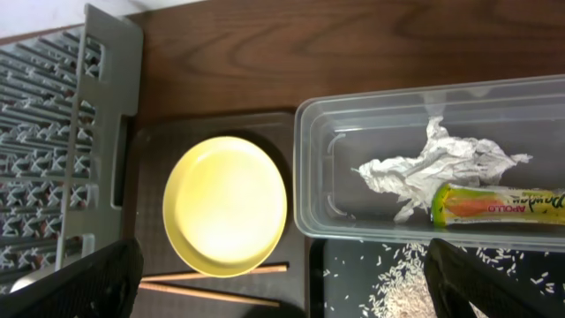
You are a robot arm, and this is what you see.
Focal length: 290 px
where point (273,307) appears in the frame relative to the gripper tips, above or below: Below
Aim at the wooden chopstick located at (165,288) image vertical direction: Down
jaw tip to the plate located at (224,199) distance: 32.0 cm
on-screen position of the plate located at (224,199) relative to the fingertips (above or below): Above
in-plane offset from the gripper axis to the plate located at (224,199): Left by 8.0 cm / down by 15.0 cm
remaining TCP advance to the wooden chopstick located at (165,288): 22.5 cm
